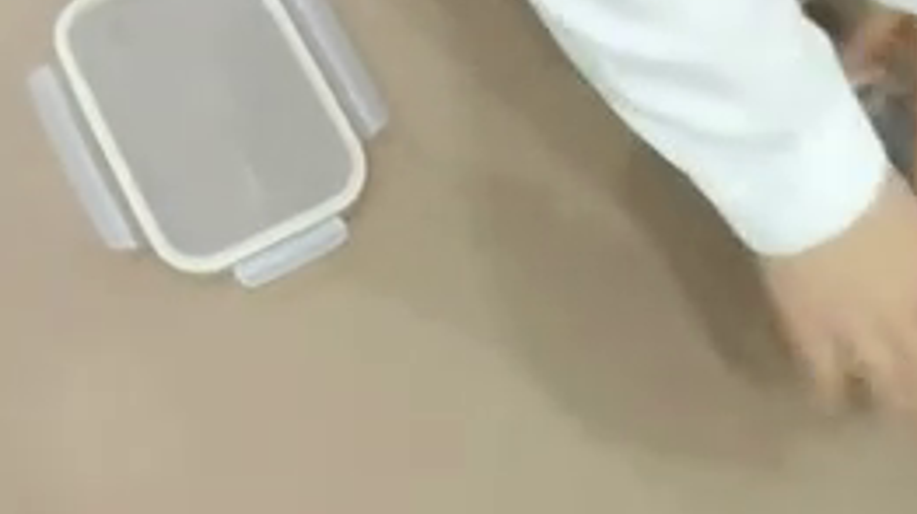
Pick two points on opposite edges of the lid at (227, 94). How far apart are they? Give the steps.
True size ≈ 13.0 cm
Edge pixels: (105, 156), (309, 54)
Size in the image = √((309 - 105)² + (156 - 54)²) = 228 px
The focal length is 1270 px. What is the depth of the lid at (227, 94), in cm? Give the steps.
Distance = focal length · true size / size in the image = 1270 · 13.0 / 228 = 72.4 cm
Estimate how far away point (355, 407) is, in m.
0.674
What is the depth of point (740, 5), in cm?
53.9
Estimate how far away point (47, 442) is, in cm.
63.5
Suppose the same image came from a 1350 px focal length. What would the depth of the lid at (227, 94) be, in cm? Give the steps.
Distance = focal length · true size / size in the image = 1350 · 13.0 / 228 = 77.0 cm
